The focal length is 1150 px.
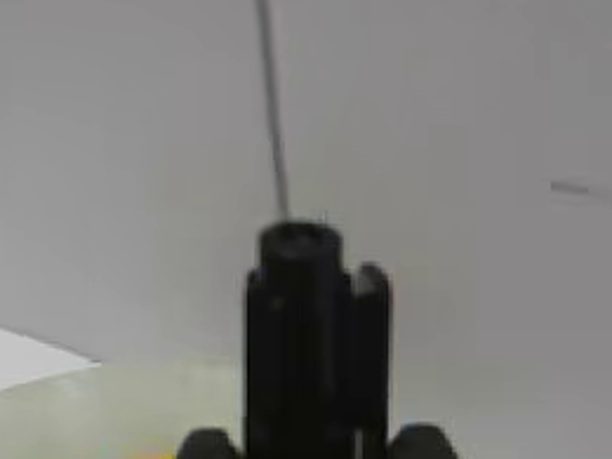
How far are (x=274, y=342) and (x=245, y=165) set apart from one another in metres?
0.390

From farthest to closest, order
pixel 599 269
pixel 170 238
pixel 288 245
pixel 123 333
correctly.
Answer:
1. pixel 123 333
2. pixel 170 238
3. pixel 599 269
4. pixel 288 245

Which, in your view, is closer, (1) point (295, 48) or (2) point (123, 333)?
(1) point (295, 48)

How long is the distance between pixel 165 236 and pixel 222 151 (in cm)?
6.9

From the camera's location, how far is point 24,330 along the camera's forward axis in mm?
656

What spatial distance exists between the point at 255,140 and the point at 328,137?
0.038 metres

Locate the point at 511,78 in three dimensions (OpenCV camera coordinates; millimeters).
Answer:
(70, -51, 393)

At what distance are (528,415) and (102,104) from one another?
232 millimetres

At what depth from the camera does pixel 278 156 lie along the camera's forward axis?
0.477 metres

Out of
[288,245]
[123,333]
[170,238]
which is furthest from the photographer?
[123,333]

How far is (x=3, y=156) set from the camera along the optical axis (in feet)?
1.927

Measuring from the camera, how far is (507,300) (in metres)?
0.441

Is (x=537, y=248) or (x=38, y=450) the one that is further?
(x=38, y=450)

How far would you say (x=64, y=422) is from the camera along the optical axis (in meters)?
0.532

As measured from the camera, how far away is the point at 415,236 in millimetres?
453

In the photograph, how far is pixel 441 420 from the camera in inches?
19.48

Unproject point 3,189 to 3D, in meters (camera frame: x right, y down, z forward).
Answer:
(-0.156, -0.020, 0.601)

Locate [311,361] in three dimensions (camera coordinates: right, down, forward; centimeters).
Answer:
(0.1, 1.2, 10.0)

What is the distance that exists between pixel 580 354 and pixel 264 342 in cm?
35.1

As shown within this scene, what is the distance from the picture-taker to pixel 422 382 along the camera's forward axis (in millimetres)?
490

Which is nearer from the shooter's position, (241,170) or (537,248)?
(537,248)

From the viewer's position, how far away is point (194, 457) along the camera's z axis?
0.110 meters
